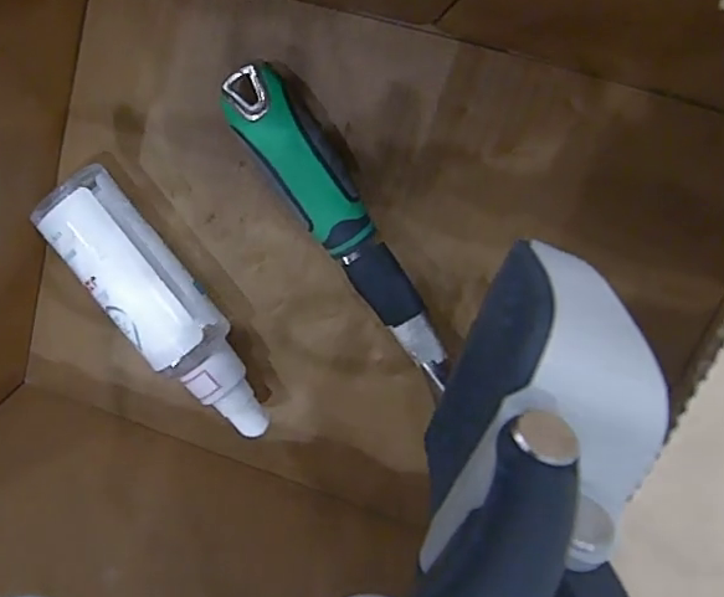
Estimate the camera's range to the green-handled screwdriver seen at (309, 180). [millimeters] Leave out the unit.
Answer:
250
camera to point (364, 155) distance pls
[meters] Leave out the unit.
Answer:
0.270
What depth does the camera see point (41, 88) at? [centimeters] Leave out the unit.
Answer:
24.1
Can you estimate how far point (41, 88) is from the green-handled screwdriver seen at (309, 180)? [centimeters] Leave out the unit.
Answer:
12.9
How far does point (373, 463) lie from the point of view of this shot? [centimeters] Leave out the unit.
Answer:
31.7
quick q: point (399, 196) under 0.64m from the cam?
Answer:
yes
